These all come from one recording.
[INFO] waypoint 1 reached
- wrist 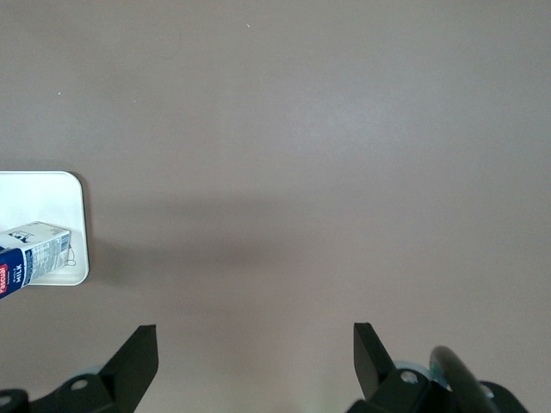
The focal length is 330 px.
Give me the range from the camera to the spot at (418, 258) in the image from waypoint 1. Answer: 60.7cm
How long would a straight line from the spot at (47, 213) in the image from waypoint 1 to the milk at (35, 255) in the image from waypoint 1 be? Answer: 11.0cm
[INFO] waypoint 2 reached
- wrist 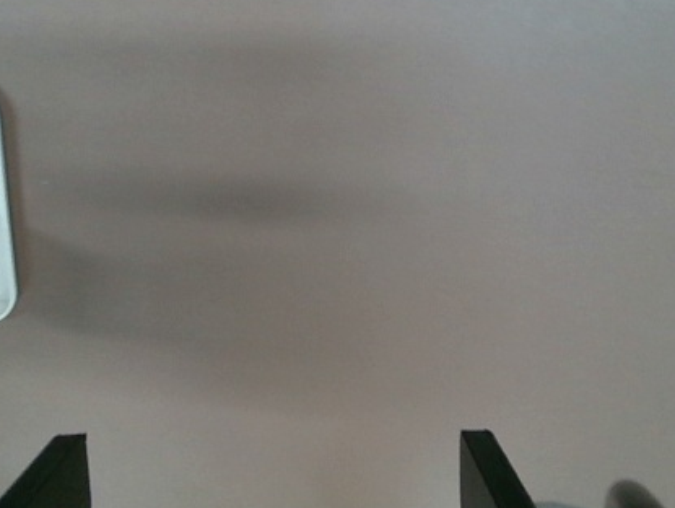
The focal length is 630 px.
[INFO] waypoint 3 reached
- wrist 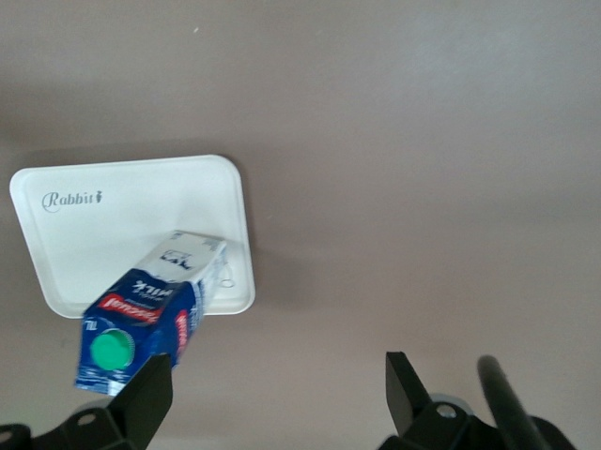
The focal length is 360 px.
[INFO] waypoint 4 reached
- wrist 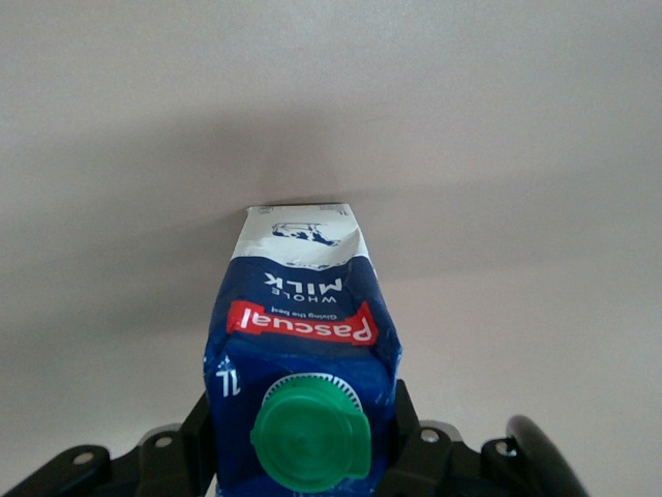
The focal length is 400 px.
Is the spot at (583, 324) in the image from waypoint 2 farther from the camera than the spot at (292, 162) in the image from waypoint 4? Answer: yep
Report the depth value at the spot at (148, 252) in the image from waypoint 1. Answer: 63.1cm
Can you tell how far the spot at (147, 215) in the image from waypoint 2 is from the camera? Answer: 51.3cm
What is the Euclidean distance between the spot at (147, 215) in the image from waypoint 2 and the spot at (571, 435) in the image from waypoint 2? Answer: 40.2cm
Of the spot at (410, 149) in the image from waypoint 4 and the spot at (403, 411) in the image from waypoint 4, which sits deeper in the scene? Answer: the spot at (410, 149) in the image from waypoint 4
